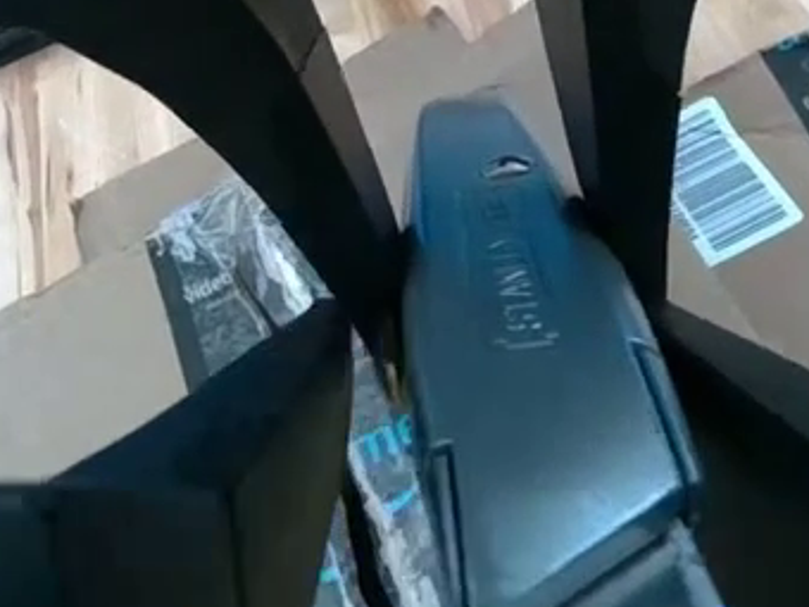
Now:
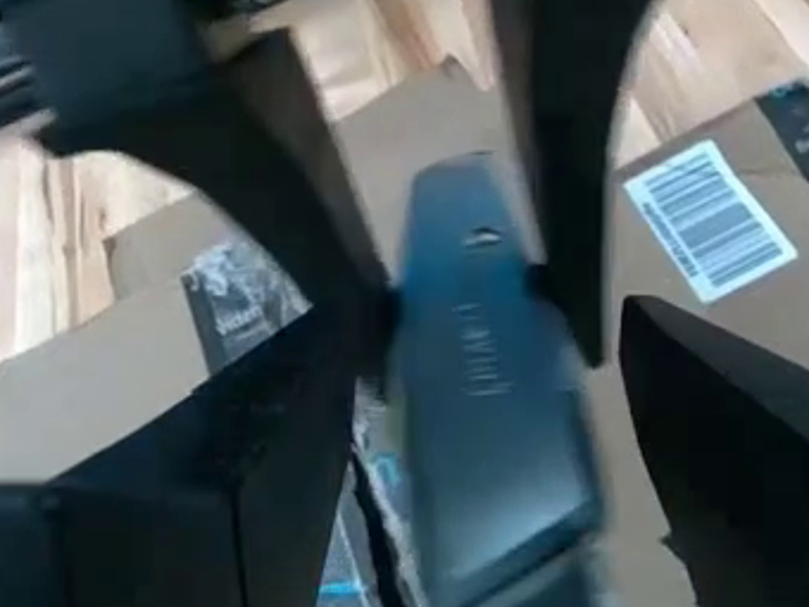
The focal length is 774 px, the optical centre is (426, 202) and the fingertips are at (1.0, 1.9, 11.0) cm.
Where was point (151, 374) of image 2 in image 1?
[118, 345]
